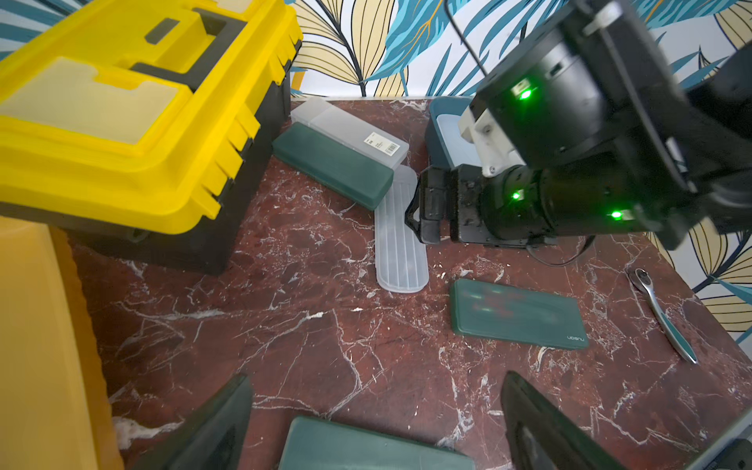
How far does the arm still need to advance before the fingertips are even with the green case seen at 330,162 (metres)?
About 0.360 m.
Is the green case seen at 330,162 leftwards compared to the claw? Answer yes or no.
Yes.
